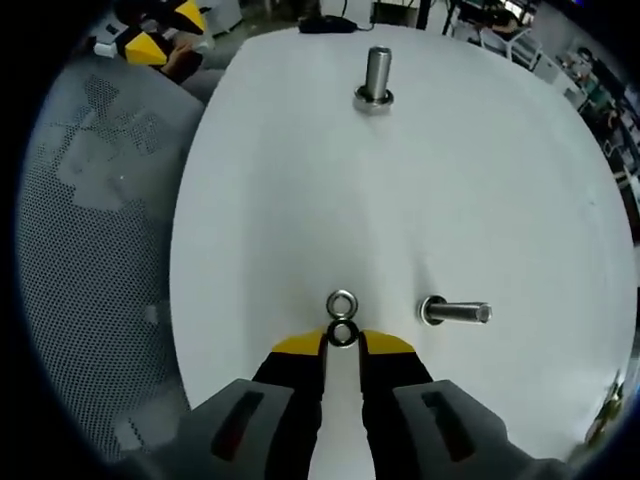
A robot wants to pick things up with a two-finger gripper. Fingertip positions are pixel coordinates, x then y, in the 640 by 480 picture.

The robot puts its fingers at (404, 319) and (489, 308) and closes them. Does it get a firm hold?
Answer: Yes

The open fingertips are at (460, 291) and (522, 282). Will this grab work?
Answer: No

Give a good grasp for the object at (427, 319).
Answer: [[449, 356], [450, 264]]

